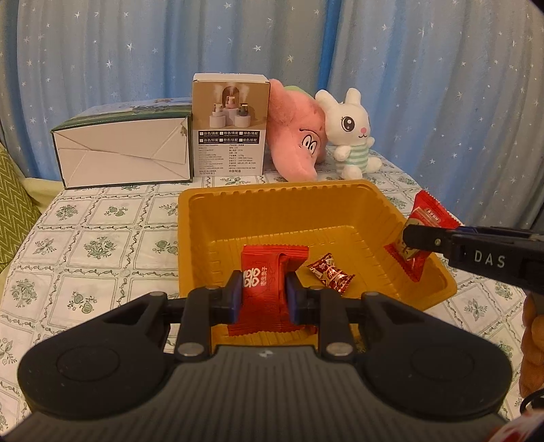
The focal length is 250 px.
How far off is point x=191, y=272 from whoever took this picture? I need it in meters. 0.204 m
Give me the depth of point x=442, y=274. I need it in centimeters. 22.3 cm
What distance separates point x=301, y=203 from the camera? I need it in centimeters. 33.4 cm
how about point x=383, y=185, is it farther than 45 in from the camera no
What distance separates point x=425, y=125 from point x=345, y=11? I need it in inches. 17.8 in
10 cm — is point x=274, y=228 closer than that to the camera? no
